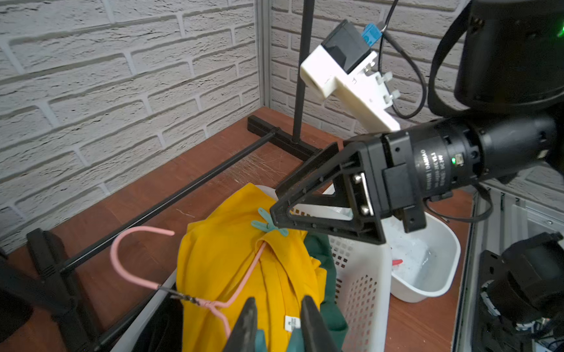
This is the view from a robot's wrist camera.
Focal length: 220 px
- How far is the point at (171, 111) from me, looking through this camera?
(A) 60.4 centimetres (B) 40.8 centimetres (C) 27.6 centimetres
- A
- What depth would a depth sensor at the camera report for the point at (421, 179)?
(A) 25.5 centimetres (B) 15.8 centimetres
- B
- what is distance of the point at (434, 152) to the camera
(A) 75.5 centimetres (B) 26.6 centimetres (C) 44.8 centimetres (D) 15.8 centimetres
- D
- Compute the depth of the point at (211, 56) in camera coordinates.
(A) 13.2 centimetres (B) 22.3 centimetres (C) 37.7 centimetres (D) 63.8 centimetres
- D
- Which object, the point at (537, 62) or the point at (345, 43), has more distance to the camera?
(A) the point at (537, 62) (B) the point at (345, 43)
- B
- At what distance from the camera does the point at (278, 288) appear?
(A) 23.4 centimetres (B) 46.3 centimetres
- A
